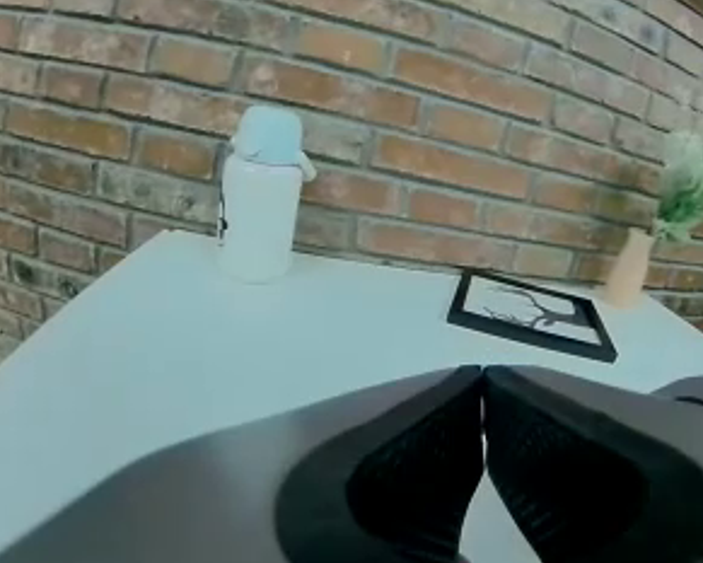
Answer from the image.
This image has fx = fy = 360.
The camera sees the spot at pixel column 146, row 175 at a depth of 18.7 in.
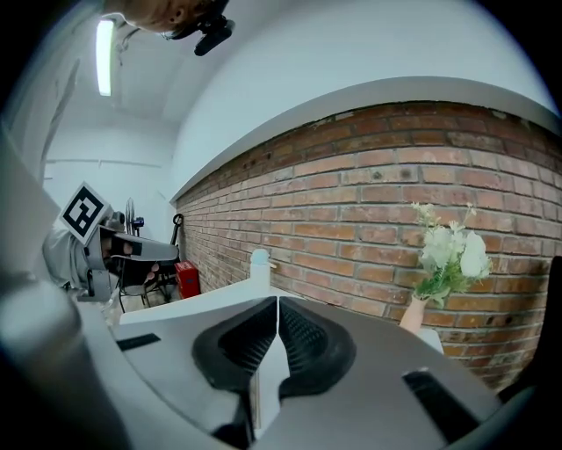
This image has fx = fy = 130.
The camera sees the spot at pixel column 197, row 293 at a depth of 52.4 in.
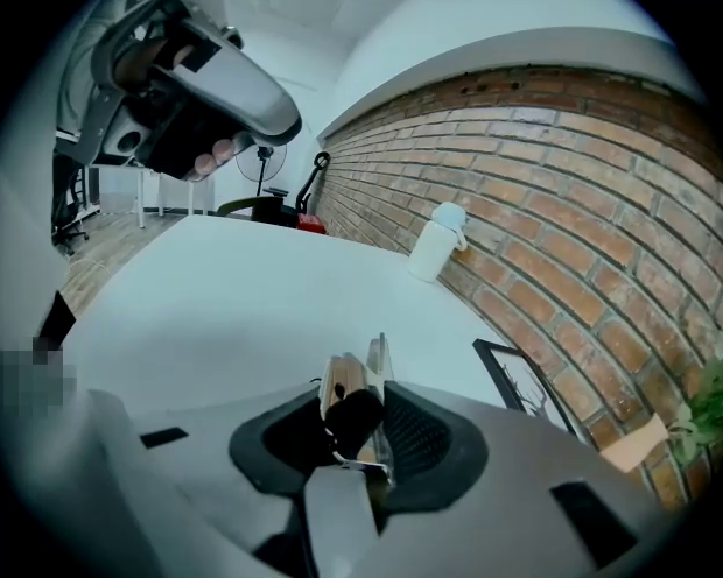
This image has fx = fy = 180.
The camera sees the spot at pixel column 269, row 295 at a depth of 7.1 in.
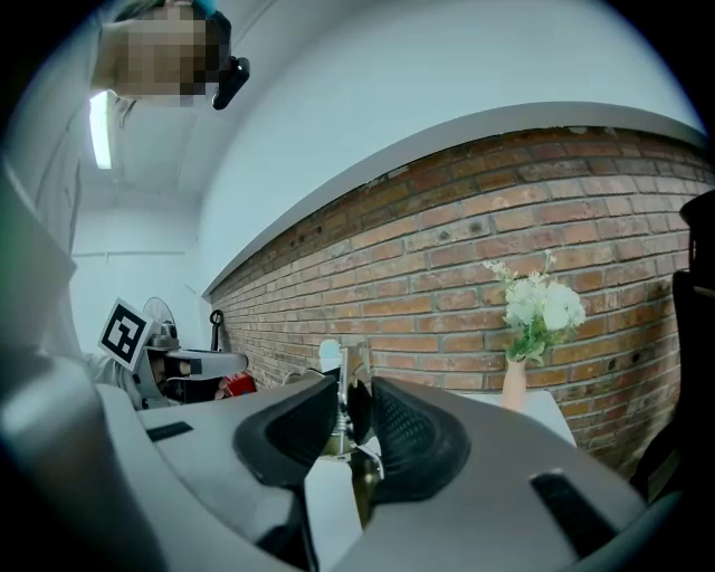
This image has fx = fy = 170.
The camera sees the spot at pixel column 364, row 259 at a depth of 21.9 in.
